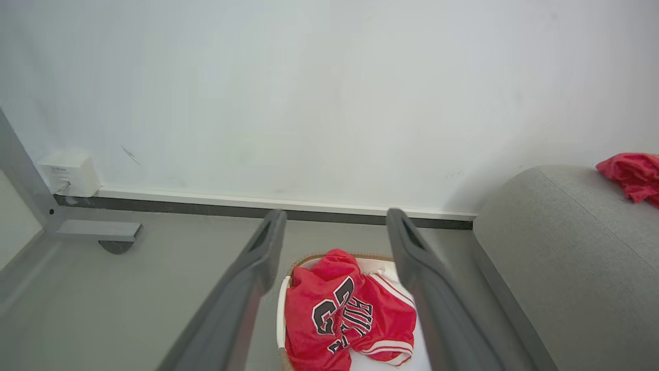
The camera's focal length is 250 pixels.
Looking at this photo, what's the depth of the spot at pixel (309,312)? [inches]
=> 14.8 inches
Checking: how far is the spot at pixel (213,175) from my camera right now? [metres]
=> 0.652 metres
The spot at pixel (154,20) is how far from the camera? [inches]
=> 17.3 inches
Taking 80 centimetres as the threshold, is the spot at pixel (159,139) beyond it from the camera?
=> no
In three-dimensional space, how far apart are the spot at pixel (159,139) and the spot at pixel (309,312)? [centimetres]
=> 52.0 centimetres
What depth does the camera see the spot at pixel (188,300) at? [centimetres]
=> 52.9 centimetres
